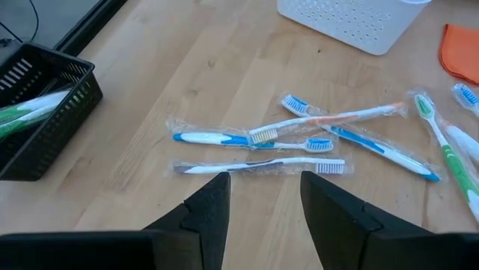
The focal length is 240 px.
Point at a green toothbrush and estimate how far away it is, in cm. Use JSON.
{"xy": [426, 111], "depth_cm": 27.5}
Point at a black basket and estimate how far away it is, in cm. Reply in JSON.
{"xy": [37, 71], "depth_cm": 31.6}
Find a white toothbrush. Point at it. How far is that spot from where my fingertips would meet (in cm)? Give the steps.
Where the fingertips would meet: at (264, 180), depth ≈ 11.0 cm
White toothbrush: at (326, 166), depth ≈ 25.9 cm
Ahead = object depth - fingertip depth = 25.9 - 11.0 = 14.9 cm
Right of the fingertips ≈ 8.1 cm
Down from the fingertips ≈ 1.2 cm
Straight-line distance = sqrt(ahead^2 + right^2 + down^2) = sqrt(14.9^2 + 8.1^2 + 1.2^2) = 17.0 cm
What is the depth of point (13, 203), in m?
0.267
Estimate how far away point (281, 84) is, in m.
0.316
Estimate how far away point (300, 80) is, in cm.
31.7
